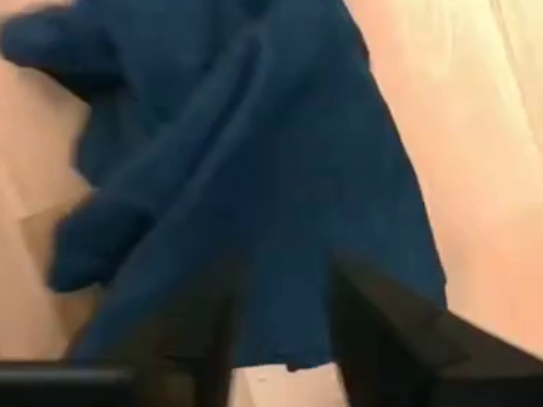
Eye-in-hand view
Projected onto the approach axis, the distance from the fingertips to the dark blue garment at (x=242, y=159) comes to 119mm.
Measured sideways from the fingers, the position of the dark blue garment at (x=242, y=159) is 8mm left.
